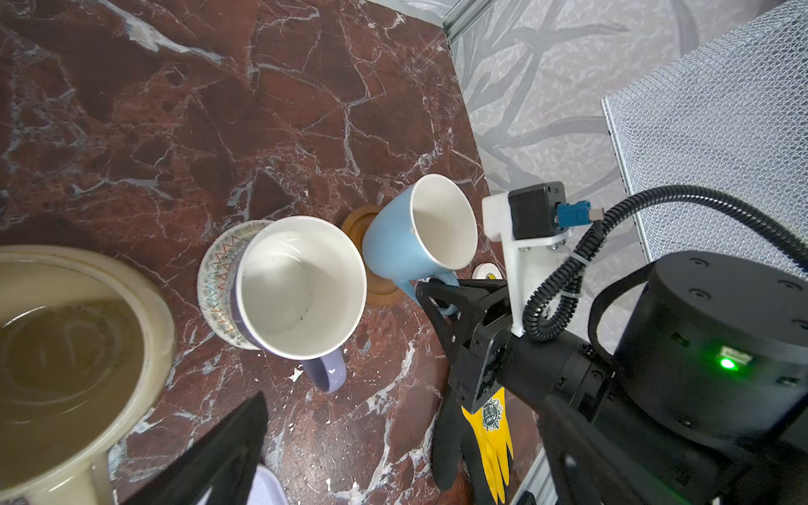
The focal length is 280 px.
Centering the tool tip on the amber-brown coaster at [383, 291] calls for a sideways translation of 2 centimeters to the left.
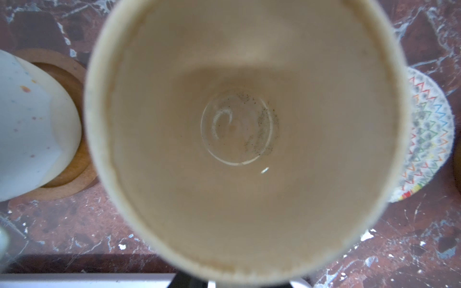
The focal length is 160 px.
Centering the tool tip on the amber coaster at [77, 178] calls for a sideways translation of 12 centimeters to the left.
